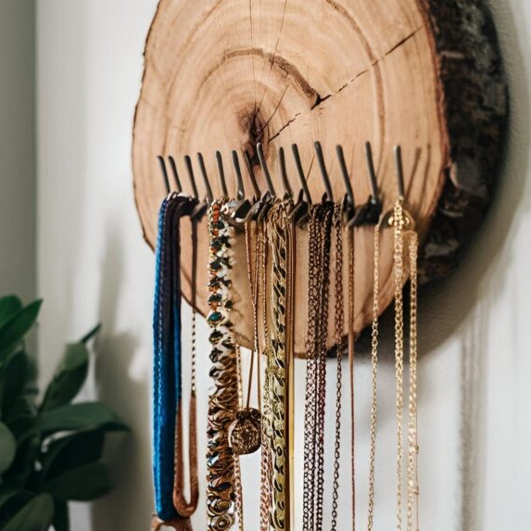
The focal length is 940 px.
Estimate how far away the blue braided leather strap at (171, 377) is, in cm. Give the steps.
Edge pixels: (175, 195), (161, 519)
Actual size ≈ 34.3 cm
Size in pixels = √((175 - 161)² + (519 - 195)²) = 324 px
Distance from the camera = focal length · actual size / size in pixels = 940 · 34.3 / 324 = 99.5 cm
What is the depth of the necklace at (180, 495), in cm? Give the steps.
Edge pixels: (191, 218), (191, 517)
Actual size ≈ 32.4 cm
Size in pixels = 517 - 218 = 299 px
Distance from the camera = focal length · actual size / size in pixels = 940 · 32.4 / 299 = 101.9 cm
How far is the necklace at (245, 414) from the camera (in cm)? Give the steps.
Edge pixels: (245, 222), (244, 456)
Actual size ≈ 22.0 cm
Size in pixels = √((245 - 244)² + (456 - 222)²) = 234 px
Distance from the camera = focal length · actual size / size in pixels = 940 · 22.0 / 234 = 88.4 cm
